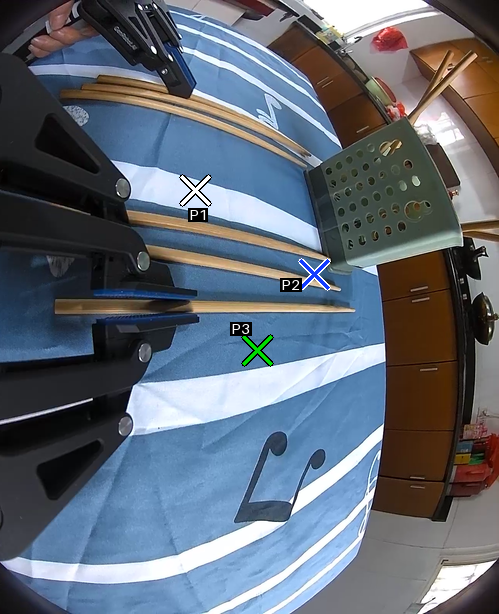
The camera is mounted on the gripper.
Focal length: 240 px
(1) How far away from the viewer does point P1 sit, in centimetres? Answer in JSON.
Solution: {"value_cm": 14.6}
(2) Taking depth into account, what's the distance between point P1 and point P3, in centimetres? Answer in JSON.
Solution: {"value_cm": 11.9}
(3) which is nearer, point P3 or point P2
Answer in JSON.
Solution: {"value": "point P3"}
